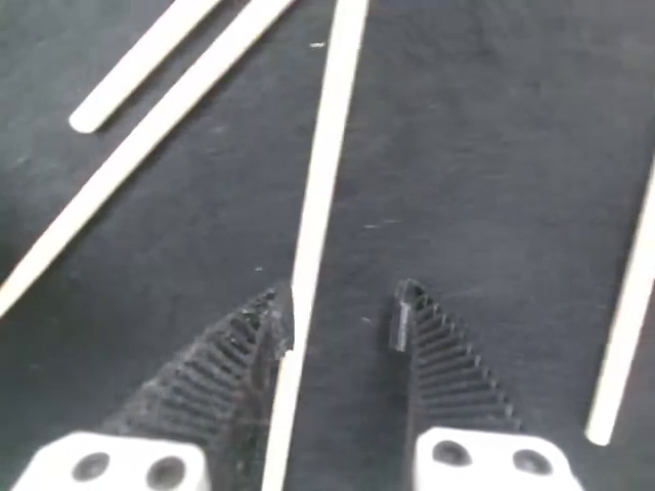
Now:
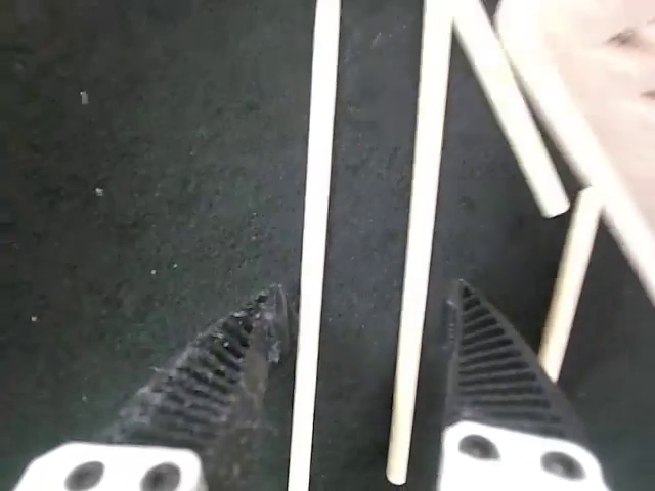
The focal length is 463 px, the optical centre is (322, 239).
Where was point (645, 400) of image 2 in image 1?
out of view
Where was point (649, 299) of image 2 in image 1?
out of view
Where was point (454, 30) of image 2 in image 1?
out of view
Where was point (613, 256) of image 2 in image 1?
out of view
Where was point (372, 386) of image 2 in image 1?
[585, 341]
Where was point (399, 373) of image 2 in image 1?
[617, 330]
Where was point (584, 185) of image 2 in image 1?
out of view
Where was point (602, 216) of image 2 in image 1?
out of view
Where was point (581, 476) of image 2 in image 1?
on the gripper
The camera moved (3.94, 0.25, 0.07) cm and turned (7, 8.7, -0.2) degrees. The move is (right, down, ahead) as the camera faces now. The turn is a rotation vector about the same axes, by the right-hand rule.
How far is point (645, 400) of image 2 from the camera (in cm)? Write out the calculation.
Same point in image 1: out of view, so can't triangulate
Depth ≈ 15.2 cm
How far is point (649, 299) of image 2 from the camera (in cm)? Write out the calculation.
Same point in image 1: out of view, so can't triangulate
Depth ≈ 14.8 cm
